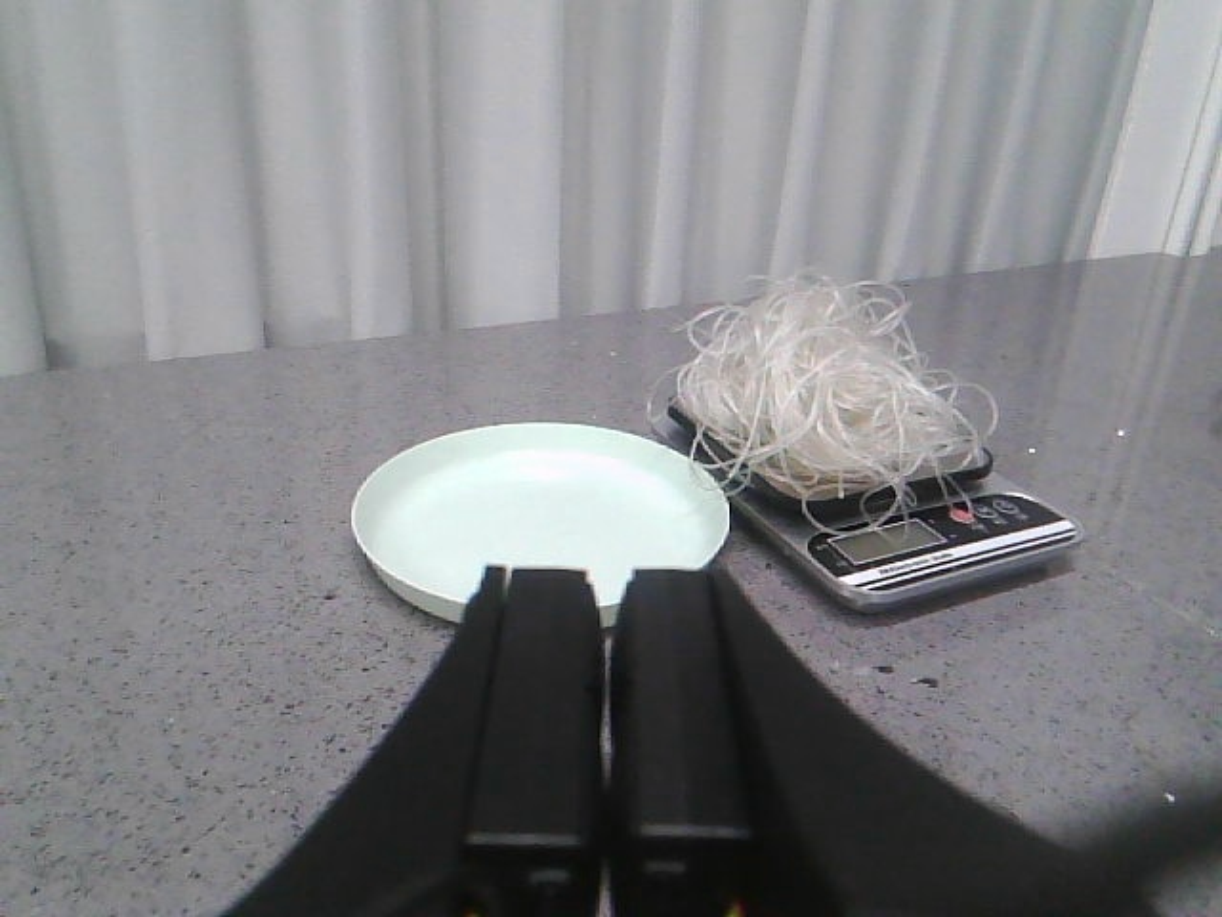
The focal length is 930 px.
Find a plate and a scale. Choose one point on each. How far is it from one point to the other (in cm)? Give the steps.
Plate: at (600, 501), depth ~ 50.1 cm
Scale: at (986, 530), depth ~ 45.5 cm
Gap across the image ~ 18.7 cm
Depth gap = 50.1 - 45.5 = 4.6 cm
Straight-line distance = sqrt(gap across the image**2 + depth gap**2) = sqrt(18.7**2 + 4.6**2) = 19.3 cm
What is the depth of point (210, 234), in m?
0.67
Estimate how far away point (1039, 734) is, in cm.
35.8
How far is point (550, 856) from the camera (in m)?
0.07
